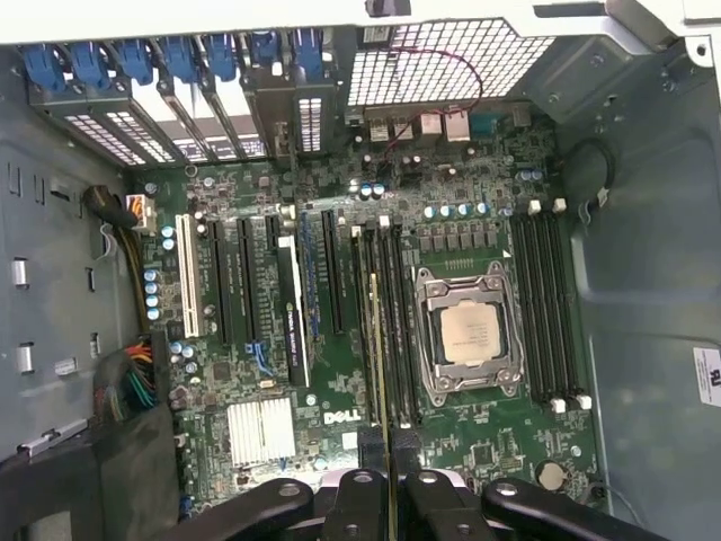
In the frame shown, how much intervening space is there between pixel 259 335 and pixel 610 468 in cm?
27.9

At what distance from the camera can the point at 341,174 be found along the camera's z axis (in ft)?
1.106

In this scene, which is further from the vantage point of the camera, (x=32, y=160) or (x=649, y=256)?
(x=649, y=256)

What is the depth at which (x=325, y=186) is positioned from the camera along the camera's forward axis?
0.335 metres

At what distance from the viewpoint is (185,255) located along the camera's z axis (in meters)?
0.310

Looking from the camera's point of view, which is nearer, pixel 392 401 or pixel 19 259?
pixel 19 259

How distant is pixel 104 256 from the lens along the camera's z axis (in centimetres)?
27.6

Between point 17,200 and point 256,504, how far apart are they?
18.8 centimetres

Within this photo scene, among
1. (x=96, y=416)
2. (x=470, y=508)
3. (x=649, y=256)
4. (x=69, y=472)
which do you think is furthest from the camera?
(x=649, y=256)

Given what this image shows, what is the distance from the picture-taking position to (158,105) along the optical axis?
233mm

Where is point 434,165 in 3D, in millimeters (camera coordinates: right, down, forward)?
(58, -86, 343)

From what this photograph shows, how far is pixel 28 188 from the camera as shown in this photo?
20.9 cm

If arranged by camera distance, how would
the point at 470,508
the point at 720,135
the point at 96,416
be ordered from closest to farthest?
the point at 470,508 → the point at 720,135 → the point at 96,416

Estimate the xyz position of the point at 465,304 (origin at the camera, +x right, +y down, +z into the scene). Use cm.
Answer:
(8.0, 2.1, 33.3)

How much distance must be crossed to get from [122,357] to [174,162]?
141mm

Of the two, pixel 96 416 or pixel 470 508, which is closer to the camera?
pixel 470 508

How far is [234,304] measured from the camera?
0.323 metres

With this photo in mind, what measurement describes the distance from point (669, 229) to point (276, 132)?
23.8 centimetres

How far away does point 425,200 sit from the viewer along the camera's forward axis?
0.341 metres

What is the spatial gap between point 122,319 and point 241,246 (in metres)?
0.092

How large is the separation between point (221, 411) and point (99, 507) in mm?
120

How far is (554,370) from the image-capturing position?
1.114ft

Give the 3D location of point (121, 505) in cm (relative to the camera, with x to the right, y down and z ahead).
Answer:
(-11.6, 11.2, 21.6)
